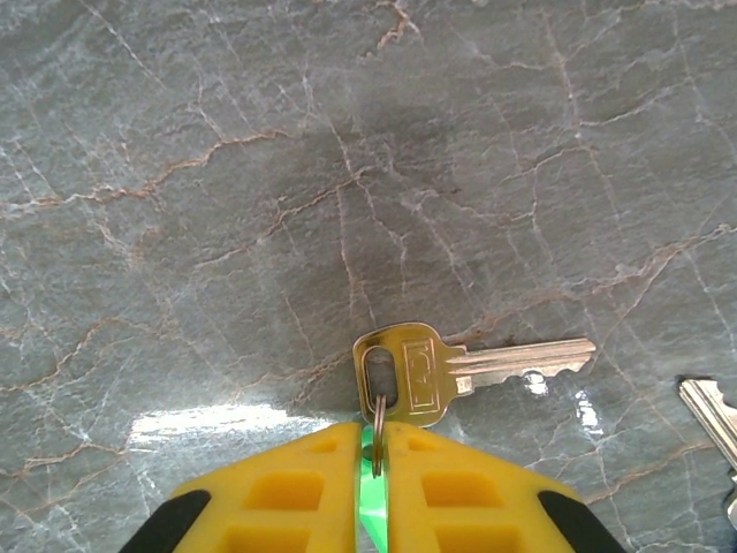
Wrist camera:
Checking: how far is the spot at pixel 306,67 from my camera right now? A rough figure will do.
Somewhere near 9 centimetres.
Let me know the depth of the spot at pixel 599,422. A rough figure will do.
Around 10 centimetres.
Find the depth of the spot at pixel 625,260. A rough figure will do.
It's about 10 centimetres away.
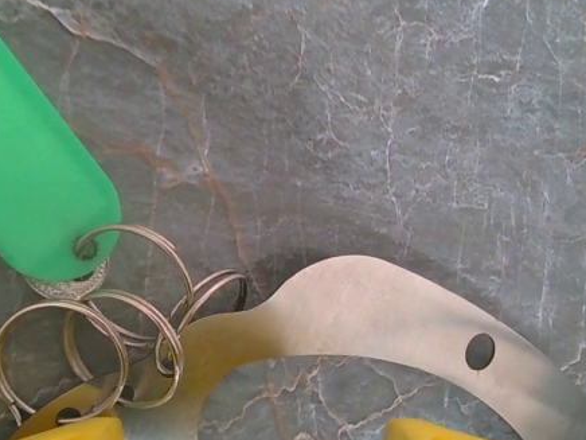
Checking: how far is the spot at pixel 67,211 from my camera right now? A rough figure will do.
Somewhere near 8 centimetres.
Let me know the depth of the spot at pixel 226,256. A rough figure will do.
Around 11 centimetres.
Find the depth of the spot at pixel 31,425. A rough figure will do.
It's about 9 centimetres away.
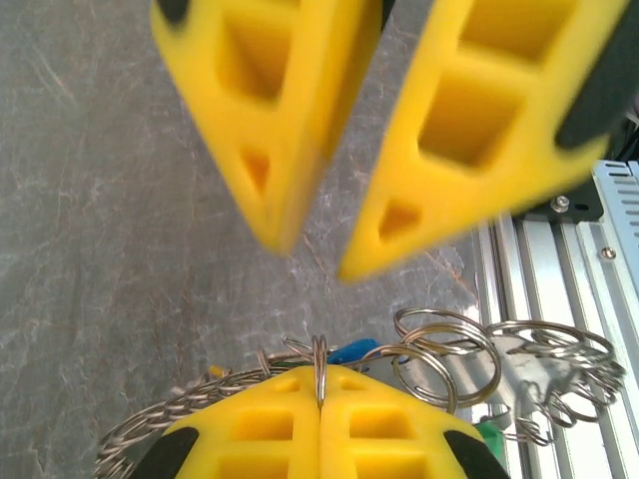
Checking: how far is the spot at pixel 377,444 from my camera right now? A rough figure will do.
Somewhere near 6 centimetres.
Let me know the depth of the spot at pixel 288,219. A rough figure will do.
Around 6 centimetres.
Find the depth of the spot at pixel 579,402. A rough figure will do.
It's about 24 centimetres away.
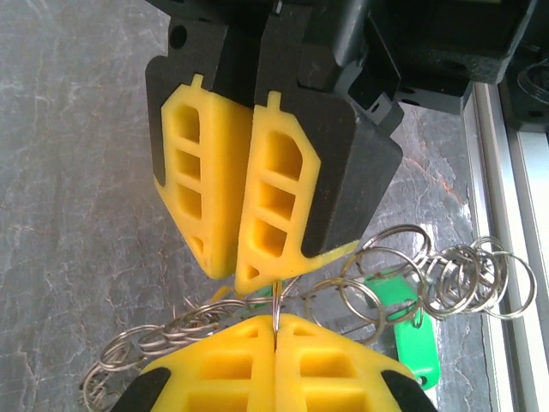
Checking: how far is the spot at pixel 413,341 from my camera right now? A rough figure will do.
Somewhere near 19 centimetres.
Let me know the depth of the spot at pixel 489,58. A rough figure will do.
Around 7 centimetres.
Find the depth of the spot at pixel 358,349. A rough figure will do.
It's about 7 centimetres away.
